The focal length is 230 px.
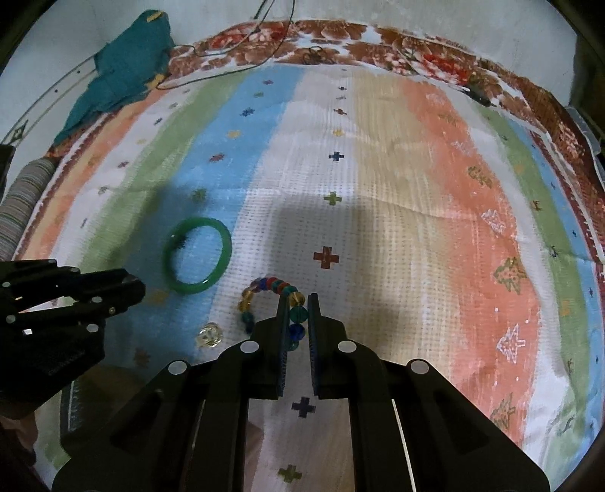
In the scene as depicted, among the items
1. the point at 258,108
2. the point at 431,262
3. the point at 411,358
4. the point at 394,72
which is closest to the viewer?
the point at 411,358

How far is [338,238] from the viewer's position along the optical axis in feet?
0.62

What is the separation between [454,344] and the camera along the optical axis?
0.465 ft

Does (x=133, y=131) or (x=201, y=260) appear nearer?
(x=201, y=260)

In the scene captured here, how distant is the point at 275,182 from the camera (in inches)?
8.78

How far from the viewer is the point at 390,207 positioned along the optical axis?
200mm

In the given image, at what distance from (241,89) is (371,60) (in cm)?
33.2

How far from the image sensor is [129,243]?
0.669 ft

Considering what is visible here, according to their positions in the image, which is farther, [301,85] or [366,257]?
[301,85]

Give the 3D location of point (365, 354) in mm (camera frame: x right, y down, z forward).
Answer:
(22, 37, 73)

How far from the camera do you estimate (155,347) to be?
0.505ft

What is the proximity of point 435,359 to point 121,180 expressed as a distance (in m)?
0.42

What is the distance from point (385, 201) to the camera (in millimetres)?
203

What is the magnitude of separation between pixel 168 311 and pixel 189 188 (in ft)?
0.45

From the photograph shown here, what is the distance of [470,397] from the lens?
0.12m

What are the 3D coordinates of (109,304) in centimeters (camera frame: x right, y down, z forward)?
(-11.7, 3.5, 10.2)

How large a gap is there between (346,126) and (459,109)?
280mm
